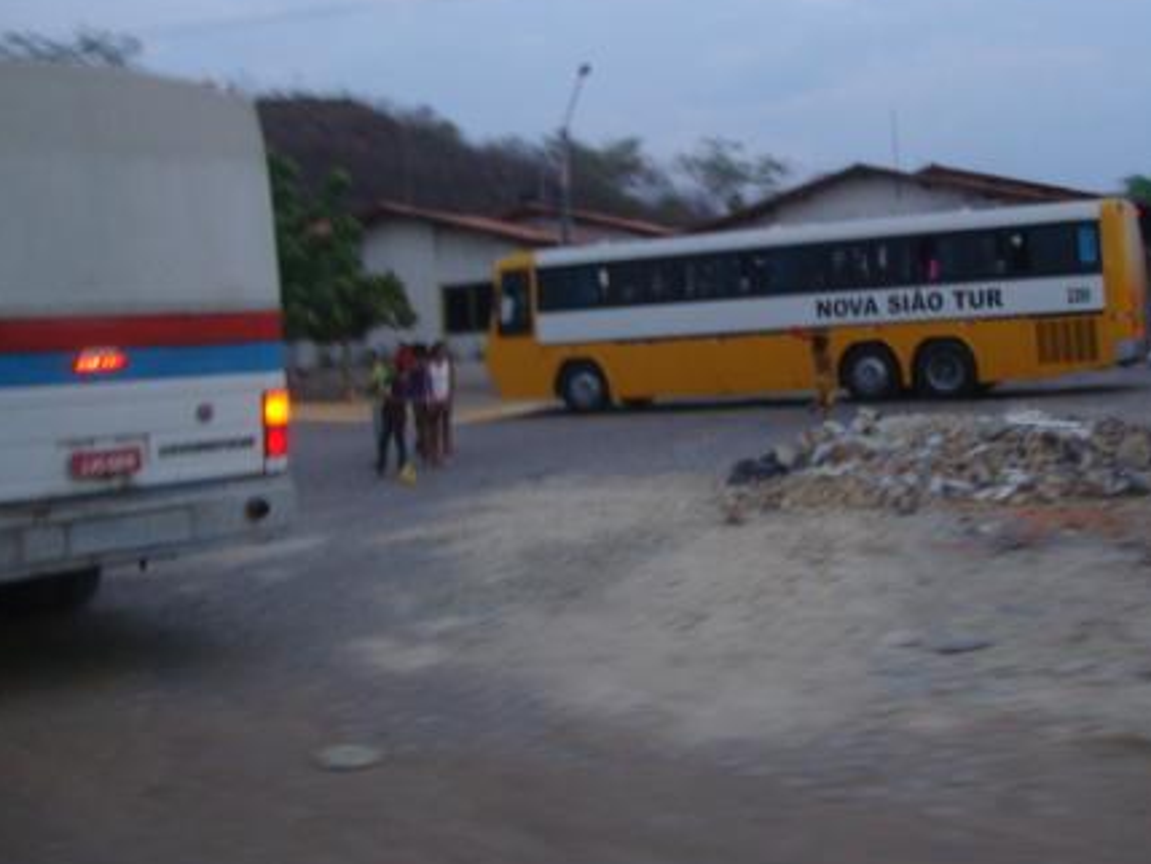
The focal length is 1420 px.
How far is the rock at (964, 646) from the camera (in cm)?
725.8
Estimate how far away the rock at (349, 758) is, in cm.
599.4
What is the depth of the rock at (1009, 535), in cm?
943.0
